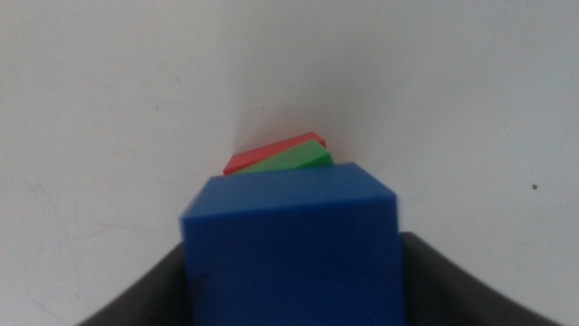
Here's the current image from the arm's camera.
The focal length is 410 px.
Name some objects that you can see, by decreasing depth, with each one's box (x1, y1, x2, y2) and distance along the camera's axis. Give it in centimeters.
- green block: [233, 139, 334, 174]; 23.6 cm
- red block: [223, 132, 326, 175]; 22.8 cm

